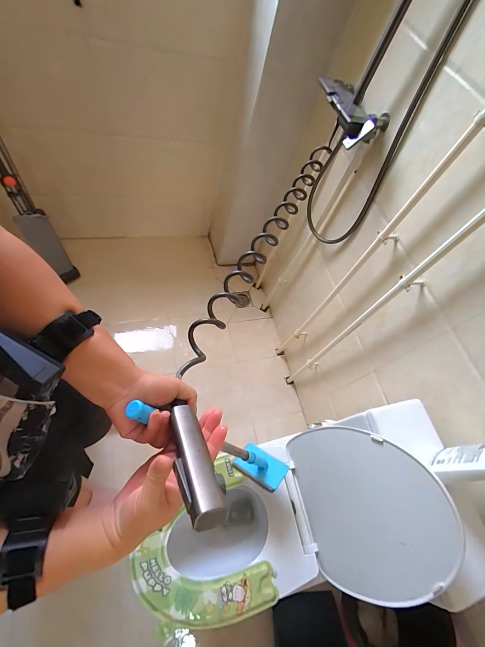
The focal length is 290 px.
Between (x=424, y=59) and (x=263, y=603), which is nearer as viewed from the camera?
(x=424, y=59)

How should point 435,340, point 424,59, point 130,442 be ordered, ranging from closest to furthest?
point 424,59 → point 435,340 → point 130,442

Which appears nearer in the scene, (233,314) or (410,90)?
(410,90)

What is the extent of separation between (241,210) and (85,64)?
33.31 inches

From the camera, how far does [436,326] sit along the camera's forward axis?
0.68m

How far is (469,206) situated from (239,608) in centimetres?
104.9

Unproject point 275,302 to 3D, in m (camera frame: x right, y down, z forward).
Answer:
(0.172, -0.112, 1.502)

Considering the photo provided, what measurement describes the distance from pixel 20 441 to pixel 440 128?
90.8cm

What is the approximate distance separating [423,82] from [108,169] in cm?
148.1

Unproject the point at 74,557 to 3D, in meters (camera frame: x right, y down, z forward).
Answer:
(-0.164, 0.229, 0.281)

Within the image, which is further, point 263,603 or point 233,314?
point 233,314

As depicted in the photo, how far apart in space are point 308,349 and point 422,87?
914mm

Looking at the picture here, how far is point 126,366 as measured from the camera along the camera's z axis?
1.130ft

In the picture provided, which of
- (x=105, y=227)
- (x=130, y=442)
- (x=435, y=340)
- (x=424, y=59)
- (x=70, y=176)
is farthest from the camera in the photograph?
(x=105, y=227)

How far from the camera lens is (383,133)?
2.287 feet

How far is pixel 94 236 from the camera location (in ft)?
5.26

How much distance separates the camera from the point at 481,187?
54.3 cm

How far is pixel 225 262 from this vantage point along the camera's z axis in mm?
1788

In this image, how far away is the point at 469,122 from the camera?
1.594 ft

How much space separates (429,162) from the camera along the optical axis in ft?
2.13

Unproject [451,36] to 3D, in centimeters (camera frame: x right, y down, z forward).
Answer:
(35.2, -48.4, 48.6)

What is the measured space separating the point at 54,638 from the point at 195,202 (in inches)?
71.73

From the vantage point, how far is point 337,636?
1.01m
